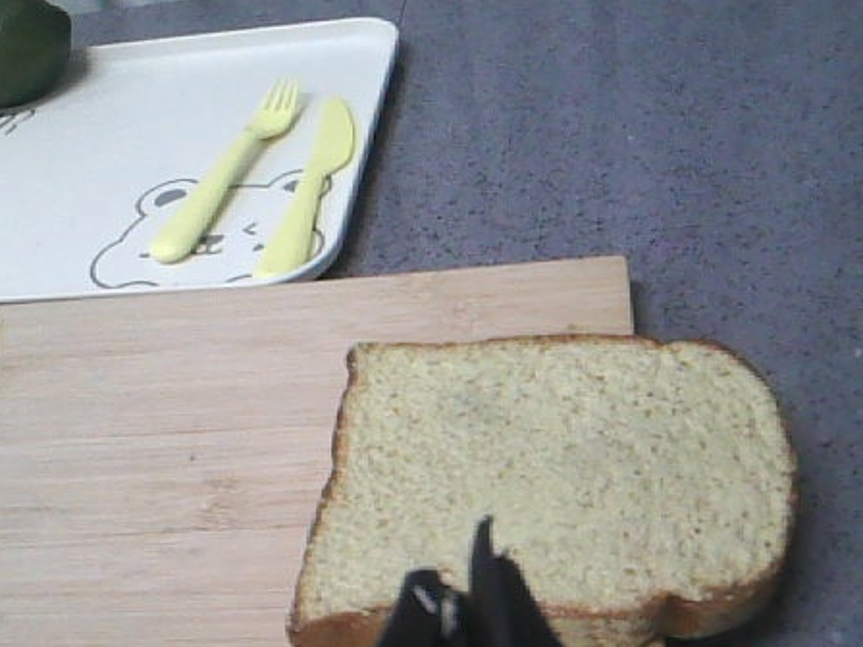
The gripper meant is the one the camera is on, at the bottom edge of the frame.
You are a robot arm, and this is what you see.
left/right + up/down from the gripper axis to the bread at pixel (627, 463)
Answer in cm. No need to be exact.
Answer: 5 to the right, 5 down
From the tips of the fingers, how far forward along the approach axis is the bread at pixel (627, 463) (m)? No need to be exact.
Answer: 0.16
